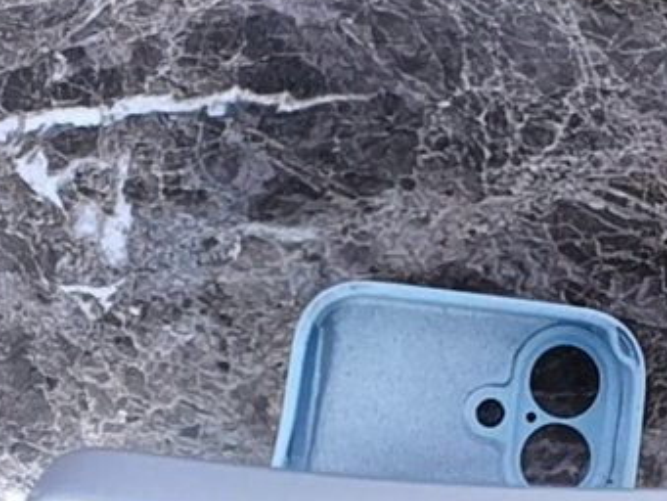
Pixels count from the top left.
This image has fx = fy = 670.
1. How far into the scene is the point at (106, 425), counting from the camera?
(1) 7.0 cm
(2) 15.2 cm
(2) 15.2 cm
2. How far is the point at (306, 253) to the point at (81, 32)?
(1) 4.5 cm
(2) 9.0 cm
(2) 9.0 cm
3. Distance of the point at (356, 294) relative to the point at (444, 181)?
(1) 2.2 cm
(2) 1.5 cm
(3) 3.3 cm
(4) 5.0 cm
(3) 3.3 cm
4. Find the distance between the point at (356, 294) and the camera.
(1) 25.7 cm
(2) 45.2 cm
(3) 14.6 cm
(3) 14.6 cm
5. Let me know the depth of the point at (466, 73).
(1) 7.5 cm
(2) 15.6 cm
(2) 15.6 cm
6. Of the point at (81, 32) and the point at (491, 261), is the latter farther from the camera?
(1) No
(2) Yes
(1) No
7. What's the distance to the point at (444, 181) from the camera position?
(1) 5.6 cm
(2) 9.3 cm
(3) 15.2 cm
(4) 3.4 cm
(3) 15.2 cm
8. What distance separates the point at (306, 253) from the camera?
(1) 7.9 cm
(2) 4.1 cm
(3) 15.3 cm
(3) 15.3 cm
